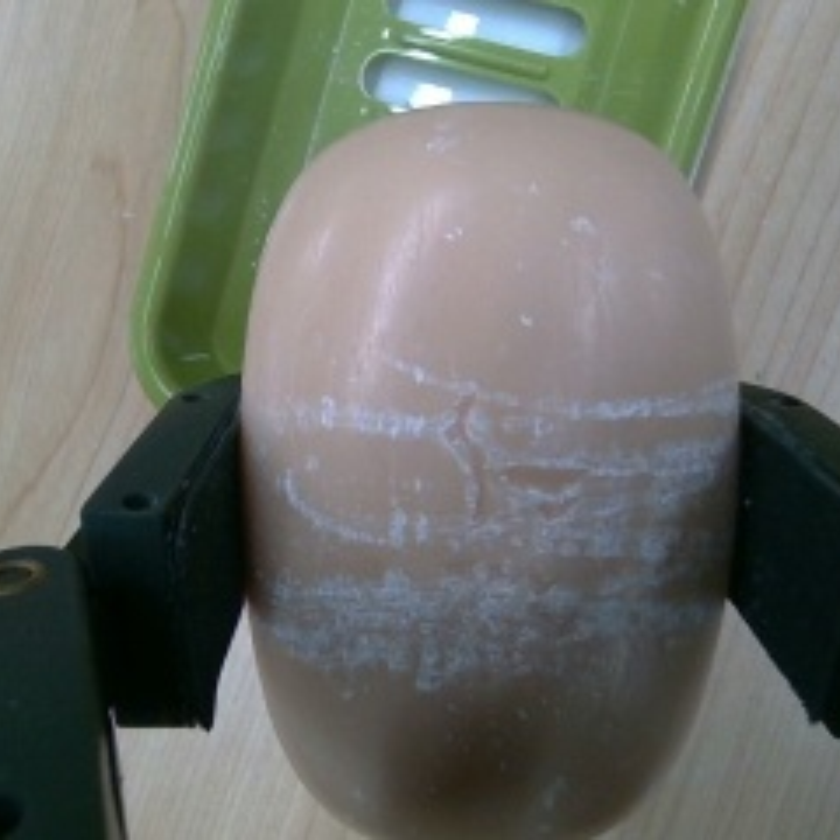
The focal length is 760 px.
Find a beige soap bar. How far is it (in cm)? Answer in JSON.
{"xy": [491, 376], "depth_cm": 6.4}
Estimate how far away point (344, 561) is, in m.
0.07
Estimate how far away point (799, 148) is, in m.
0.16
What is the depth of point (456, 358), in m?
0.07
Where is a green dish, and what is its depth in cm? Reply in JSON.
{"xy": [295, 61], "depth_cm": 15.1}
